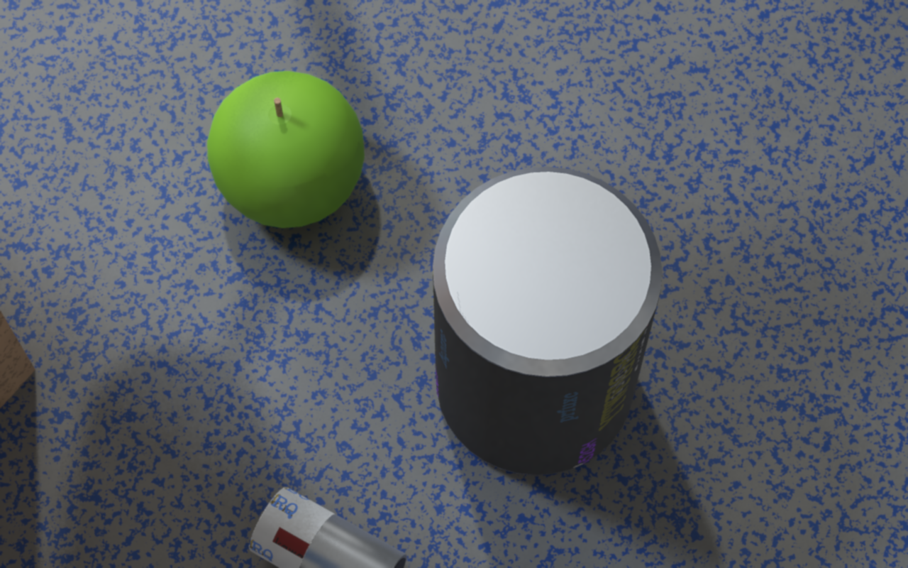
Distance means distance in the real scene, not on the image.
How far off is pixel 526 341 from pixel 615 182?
0.531ft

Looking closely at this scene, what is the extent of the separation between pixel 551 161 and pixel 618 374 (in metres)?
0.150

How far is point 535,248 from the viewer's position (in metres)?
0.584

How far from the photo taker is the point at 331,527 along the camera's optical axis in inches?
25.01

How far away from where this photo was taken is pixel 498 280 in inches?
22.82

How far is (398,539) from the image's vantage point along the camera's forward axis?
2.161 ft

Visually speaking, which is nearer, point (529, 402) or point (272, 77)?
point (529, 402)

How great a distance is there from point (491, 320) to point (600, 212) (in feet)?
0.170

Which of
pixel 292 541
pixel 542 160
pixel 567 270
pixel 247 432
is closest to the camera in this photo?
pixel 567 270

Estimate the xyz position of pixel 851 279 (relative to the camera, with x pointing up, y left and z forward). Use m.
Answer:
(0.002, -0.153, 0.700)

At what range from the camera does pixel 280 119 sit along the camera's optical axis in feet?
2.184

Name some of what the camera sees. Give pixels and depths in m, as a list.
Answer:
- can (542, 317): 0.574 m

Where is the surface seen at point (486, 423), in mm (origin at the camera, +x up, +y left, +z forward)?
(-48, -11, 627)

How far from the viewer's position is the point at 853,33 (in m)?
0.744

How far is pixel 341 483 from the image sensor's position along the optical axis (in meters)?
0.667

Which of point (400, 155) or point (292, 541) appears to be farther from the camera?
point (400, 155)

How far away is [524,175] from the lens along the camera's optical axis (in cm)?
59.5

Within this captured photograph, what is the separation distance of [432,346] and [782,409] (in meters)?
0.133
